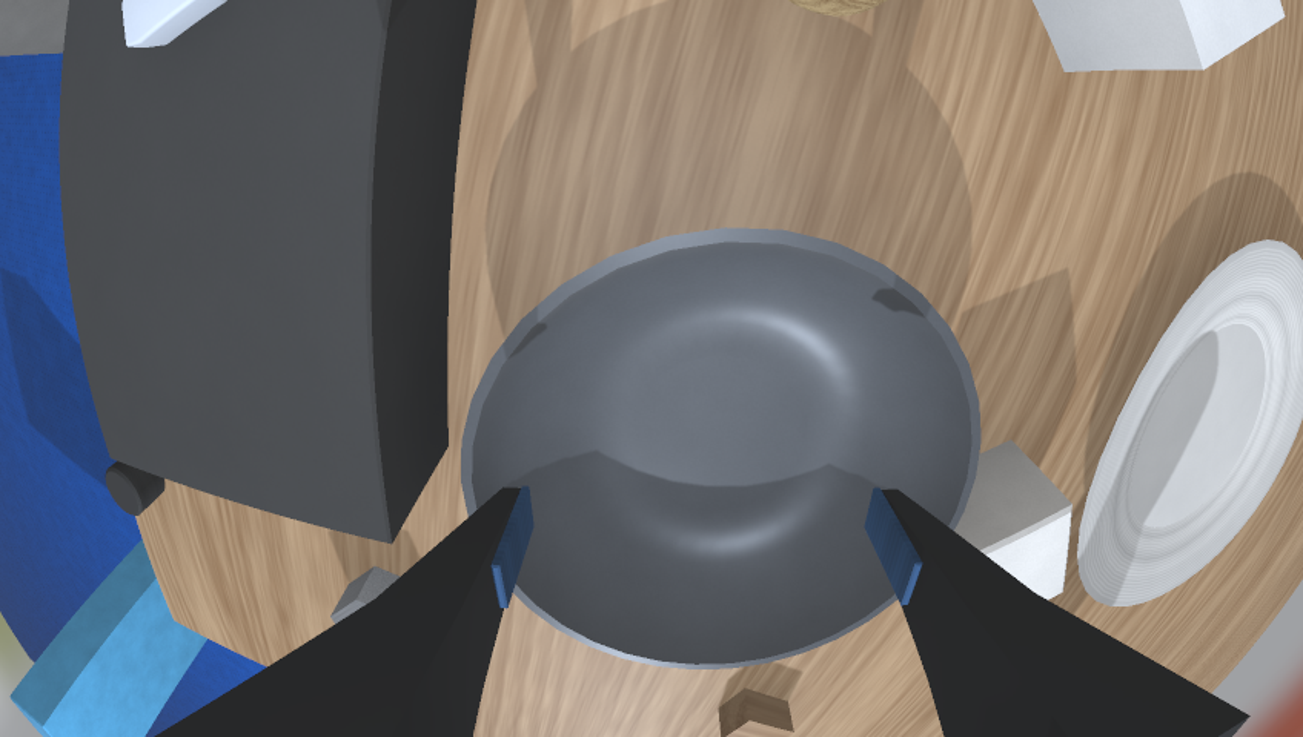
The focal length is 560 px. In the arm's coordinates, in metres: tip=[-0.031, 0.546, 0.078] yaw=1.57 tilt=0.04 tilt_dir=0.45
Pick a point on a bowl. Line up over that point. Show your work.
Bowl: pixel (721, 442)
Going straight down, the gripper lands at: (691, 408)
Gap right in the picture ≈ 0.010 m
Gap up in the picture ≈ -0.012 m
Picture right, in the arm's axes = (cos(yaw), sin(yaw)) = (cos(1.57), sin(1.57)) = (0.001, 1.000)
Picture up, in the arm's axes = (-sin(yaw), cos(yaw)) = (-1.000, 0.001)
Move = gap right × picture right + gap up × picture up = 0.010 × (0.001, 1.000) + (-0.012) × (-1.000, 0.001) = (0.012, 0.010) m
New position = tip + move = (-0.031, 0.546) + (0.012, 0.010) = (-0.019, 0.556) m
Distance to move = √(0.012² + 0.010²) = 0.016 m
Already lined up (within 0.02 m)? 0.016 < 0.02, so yes
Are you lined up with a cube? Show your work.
Cube: pixel (1019, 519)
Going straight down, the gripper lands at: (691, 408)
Gap right in the picture ≈ 0.102 m
Gap up in the picture ≈ -0.022 m
Picture right, in the arm's axes = (cos(yaw), sin(yaw)) = (cos(1.57), sin(1.57)) = (0.001, 1.000)
Picture up, in the arm's axes = (-sin(yaw), cos(yaw)) = (-1.000, 0.001)
Move = gap right × picture right + gap up × picture up = 0.102 × (0.001, 1.000) + (-0.022) × (-1.000, 0.001) = (0.022, 0.102) m
New position = tip + move = (-0.031, 0.546) + (0.022, 0.102) = (-0.009, 0.648) m
Distance to move = √(0.022² + 0.102²) = 0.104 m
Lined up (within 0.02 m)? 0.104 ≥ 0.02, so no
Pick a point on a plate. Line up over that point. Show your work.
Plate: pixel (1199, 430)
Going straight down, the gripper lands at: (691, 408)
Gap right in the picture ≈ 0.243 m
Gap up in the picture ≈ -0.017 m
Picture right, in the arm's axes = (cos(yaw), sin(yaw)) = (cos(1.57), sin(1.57)) = (0.001, 1.000)
Picture up, in the arm's axes = (-sin(yaw), cos(yaw)) = (-1.000, 0.001)
Move = gap right × picture right + gap up × picture up = 0.243 × (0.001, 1.000) + (-0.017) × (-1.000, 0.001) = (0.017, 0.243) m
New position = tip + move = (-0.031, 0.546) + (0.017, 0.243) = (-0.014, 0.789) m
Distance to move = √(0.017² + 0.243²) = 0.244 m
Already lined up (within 0.02 m)? 0.244 ≥ 0.02, so no
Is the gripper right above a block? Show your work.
Block: pixel (755, 716)
Going straight down, the gripper lands at: (691, 408)
Gap right in the picture ≈ 0.035 m
Gap up in the picture ≈ -0.151 m
Picture right, in the arm's axes = (cos(yaw), sin(yaw)) = (cos(1.57), sin(1.57)) = (0.001, 1.000)
Picture up, in the arm's axes = (-sin(yaw), cos(yaw)) = (-1.000, 0.001)
Move = gap right × picture right + gap up × picture up = 0.035 × (0.001, 1.000) + (-0.151) × (-1.000, 0.001) = (0.151, 0.035) m
New position = tip + move = (-0.031, 0.546) + (0.151, 0.035) = (0.120, 0.581) m
Distance to move = √(0.151² + 0.035²) = 0.155 m
Lined up (within 0.02 m)? 0.155 ≥ 0.02, so no
